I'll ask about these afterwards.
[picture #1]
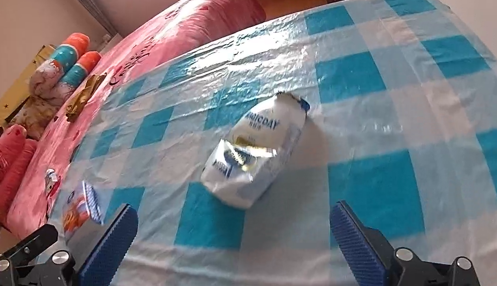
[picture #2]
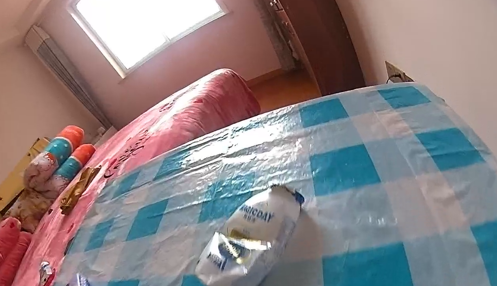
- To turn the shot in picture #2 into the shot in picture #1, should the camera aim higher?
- No
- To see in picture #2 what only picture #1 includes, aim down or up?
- Down
